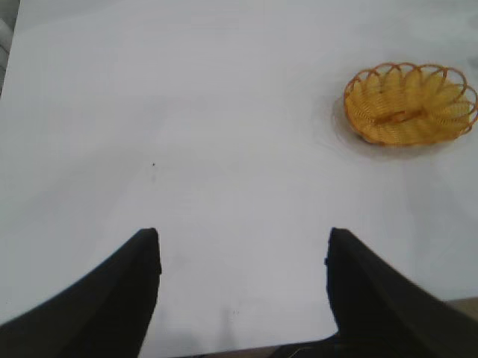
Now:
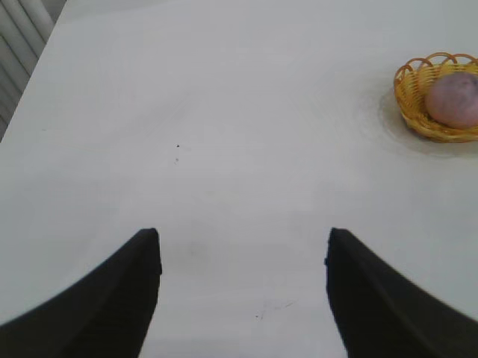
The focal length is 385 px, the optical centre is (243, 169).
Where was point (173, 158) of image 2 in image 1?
[151, 177]
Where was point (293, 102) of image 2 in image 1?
[256, 111]
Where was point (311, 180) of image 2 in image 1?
[273, 190]
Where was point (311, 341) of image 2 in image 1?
[276, 331]
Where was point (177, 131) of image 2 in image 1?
[152, 149]
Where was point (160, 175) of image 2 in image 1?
[141, 195]
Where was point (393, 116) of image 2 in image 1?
[345, 121]
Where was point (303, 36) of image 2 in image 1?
[263, 34]
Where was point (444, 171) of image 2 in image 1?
[386, 174]
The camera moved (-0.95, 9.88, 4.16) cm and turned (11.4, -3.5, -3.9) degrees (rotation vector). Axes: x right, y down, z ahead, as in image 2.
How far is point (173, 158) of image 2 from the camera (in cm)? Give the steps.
Match in image 1: (151, 177)
Lens distortion: small
Without the rotation = (151, 177) rotated by (-11.4, 3.5, 3.9) degrees = (171, 249)
Shift in y = 249 - 158 = 91 px
Pixels from centre = 249 - 169 = 80 px
Depth = (focal length · move down - pixels from centre · move ahead) / shift = (385 · 9.88 - 80 · 4.16) / 91 = (3803.8 - 332.8) / 91 = 3471 / 91 = 38.1 cm
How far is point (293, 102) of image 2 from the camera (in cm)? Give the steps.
Match in image 1: (256, 111)
Lens distortion: small
Without the rotation = (256, 111) rotated by (-11.4, 3.5, 3.9) degrees = (281, 190)
Shift in y = 190 - 102 = 88 px
Pixels from centre = 190 - 169 = 21 px
Depth = (focal length · move down - pixels from centre · move ahead) / shift = (385 · 9.88 - 21 · 4.16) / 88 = (3803.8 - 87.36) / 88 = 3716.44 / 88 = 42.2 cm
